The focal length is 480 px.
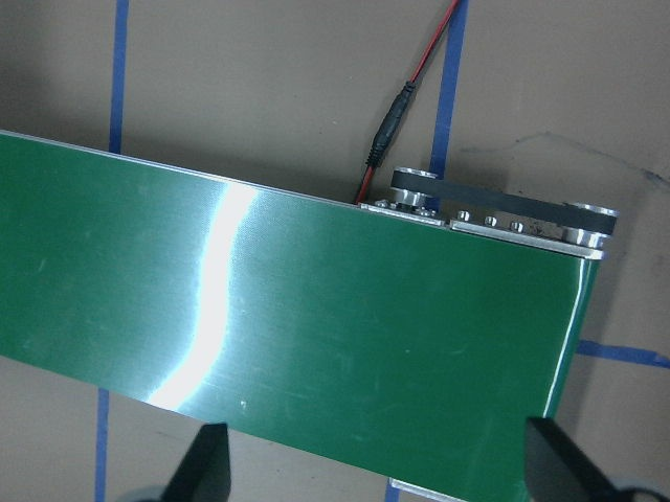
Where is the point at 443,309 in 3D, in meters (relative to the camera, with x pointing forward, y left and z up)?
(0.268, -0.056, -0.034)

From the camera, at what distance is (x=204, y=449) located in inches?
5.03

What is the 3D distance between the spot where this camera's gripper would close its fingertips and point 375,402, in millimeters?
127

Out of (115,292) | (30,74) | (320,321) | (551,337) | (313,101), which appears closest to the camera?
(551,337)

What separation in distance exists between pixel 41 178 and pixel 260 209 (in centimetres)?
15.0

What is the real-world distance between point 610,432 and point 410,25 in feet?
1.007

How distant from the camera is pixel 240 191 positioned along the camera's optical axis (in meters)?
0.284

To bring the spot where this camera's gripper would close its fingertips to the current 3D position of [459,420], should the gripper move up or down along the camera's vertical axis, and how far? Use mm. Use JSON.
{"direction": "down", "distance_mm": 38}

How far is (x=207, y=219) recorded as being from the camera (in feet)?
0.953

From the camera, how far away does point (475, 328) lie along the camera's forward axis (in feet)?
0.872

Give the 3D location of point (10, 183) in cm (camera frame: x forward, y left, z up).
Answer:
(31.6, 21.7, 4.2)

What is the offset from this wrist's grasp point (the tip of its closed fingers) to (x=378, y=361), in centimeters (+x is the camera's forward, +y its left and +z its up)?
(12.0, -1.1, -0.5)

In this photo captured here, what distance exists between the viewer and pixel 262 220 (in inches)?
11.16

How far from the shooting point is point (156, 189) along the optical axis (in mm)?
295

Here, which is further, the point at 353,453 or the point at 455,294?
the point at 353,453

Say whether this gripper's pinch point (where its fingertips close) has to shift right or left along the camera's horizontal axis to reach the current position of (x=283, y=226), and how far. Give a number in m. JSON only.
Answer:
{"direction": "left", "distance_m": 0.045}

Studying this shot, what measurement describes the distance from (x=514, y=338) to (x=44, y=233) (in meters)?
0.298

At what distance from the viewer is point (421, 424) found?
27.8 centimetres

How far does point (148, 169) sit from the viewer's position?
0.965 ft

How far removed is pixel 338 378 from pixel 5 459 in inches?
14.05

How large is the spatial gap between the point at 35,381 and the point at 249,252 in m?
0.272

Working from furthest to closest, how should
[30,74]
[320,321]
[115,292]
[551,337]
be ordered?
[30,74] → [115,292] → [320,321] → [551,337]

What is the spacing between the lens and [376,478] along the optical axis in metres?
0.368

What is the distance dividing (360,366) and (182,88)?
23.9 centimetres

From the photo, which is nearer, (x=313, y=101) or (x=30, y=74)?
(x=313, y=101)

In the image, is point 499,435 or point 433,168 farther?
point 433,168

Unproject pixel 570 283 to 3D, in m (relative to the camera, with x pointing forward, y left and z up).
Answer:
(0.253, -0.119, -0.019)
